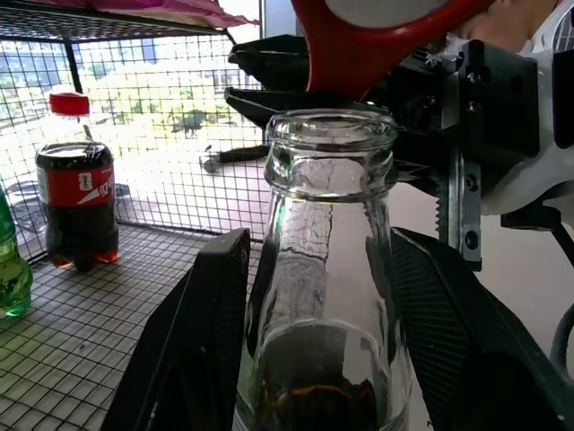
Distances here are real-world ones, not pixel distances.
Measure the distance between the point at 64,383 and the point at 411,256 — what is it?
23.8cm

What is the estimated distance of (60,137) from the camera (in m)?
0.296

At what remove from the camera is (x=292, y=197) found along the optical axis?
0.085 m

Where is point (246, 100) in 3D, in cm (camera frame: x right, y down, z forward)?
(-1.2, -3.5, 10.6)

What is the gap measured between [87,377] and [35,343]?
61mm

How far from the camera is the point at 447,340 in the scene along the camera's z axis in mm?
66

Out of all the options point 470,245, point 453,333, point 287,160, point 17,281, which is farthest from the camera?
point 17,281

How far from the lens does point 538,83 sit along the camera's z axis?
119 mm

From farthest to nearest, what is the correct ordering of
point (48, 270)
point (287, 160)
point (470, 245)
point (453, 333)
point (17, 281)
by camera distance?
point (48, 270), point (17, 281), point (470, 245), point (287, 160), point (453, 333)

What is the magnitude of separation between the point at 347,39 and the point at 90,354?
0.261 meters

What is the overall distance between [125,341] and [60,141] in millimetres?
177

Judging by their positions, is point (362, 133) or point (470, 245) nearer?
point (362, 133)

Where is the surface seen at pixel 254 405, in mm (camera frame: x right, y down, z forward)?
(-8, 45, 84)

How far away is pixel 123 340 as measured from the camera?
0.835ft

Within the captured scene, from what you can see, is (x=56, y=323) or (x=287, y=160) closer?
(x=287, y=160)

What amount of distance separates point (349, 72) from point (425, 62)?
0.190ft

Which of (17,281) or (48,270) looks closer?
(17,281)

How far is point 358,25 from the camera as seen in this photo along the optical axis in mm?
71

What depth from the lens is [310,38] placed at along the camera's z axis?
0.077 m

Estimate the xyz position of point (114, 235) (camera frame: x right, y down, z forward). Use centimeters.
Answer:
(-17.1, 1.9, 35.0)

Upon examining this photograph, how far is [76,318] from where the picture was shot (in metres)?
0.277

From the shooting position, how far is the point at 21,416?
0.660 feet

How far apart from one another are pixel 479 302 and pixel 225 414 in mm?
55
